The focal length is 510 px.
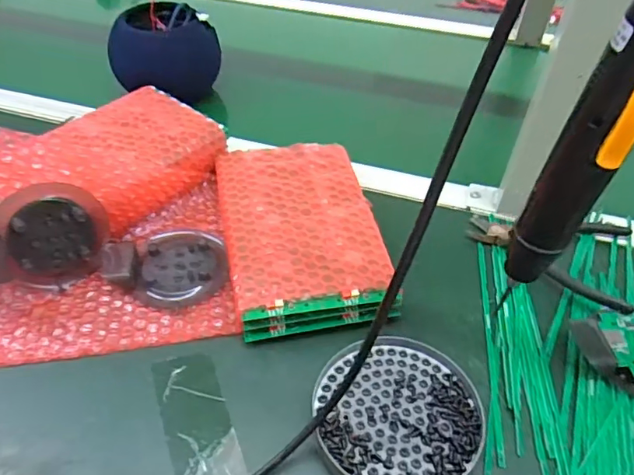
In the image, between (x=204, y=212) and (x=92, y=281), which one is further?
(x=204, y=212)

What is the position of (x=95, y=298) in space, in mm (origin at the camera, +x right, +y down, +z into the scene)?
(-184, 50, 422)

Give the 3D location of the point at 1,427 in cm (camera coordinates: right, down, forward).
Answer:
(-21.5, 13.0, 34.5)

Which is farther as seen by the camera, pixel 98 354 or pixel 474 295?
pixel 474 295

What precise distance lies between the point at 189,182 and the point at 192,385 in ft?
0.73

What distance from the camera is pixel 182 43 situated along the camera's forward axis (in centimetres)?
63.6

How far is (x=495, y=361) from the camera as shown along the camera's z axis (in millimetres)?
399

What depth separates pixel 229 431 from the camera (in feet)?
1.15

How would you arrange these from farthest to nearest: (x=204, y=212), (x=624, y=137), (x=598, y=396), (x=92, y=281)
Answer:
1. (x=204, y=212)
2. (x=92, y=281)
3. (x=598, y=396)
4. (x=624, y=137)

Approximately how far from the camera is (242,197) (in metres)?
0.47

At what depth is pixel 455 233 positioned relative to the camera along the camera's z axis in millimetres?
505

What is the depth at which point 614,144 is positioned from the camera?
238 mm

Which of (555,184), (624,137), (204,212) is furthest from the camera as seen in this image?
(204,212)

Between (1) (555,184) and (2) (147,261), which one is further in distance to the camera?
(2) (147,261)

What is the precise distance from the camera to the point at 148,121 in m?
0.52

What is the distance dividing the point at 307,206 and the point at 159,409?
210mm

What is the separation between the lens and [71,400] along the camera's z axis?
1.183 ft

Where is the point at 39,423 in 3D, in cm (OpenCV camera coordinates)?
(-19.1, 12.8, 34.7)

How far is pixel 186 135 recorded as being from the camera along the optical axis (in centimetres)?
50.9

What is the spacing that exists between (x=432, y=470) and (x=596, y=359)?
0.17 m

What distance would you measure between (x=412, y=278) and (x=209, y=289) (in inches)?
7.27

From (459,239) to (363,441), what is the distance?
0.24 m

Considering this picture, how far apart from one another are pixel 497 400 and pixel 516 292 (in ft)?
0.36
